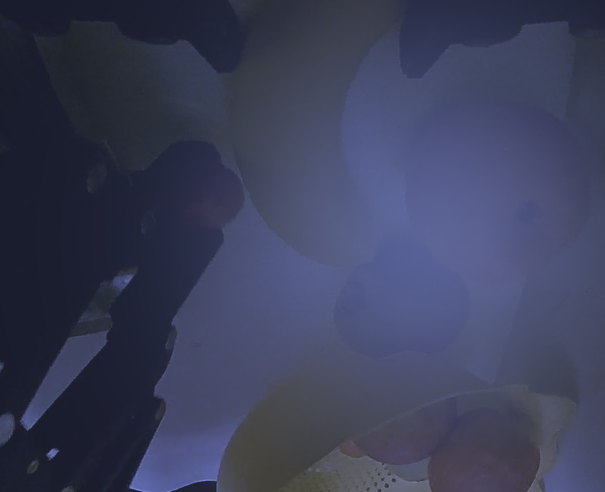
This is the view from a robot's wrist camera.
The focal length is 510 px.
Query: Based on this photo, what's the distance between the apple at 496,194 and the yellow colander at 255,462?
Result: approx 15.7cm
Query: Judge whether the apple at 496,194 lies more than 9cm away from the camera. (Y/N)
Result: Y
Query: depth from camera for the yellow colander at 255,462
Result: 22.0cm, roughly.
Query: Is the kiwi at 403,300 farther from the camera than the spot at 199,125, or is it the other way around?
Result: The kiwi at 403,300.
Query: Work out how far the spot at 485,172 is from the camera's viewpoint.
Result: Close to 15.7cm.
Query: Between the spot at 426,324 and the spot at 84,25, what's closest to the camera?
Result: The closer one is the spot at 84,25.
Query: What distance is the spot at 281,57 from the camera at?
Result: Its depth is about 14.4cm.
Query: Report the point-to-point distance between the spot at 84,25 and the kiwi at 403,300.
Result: 16.3cm or so.
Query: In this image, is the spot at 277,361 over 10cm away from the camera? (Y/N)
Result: Y
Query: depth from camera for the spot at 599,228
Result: I'd say 18.3cm.
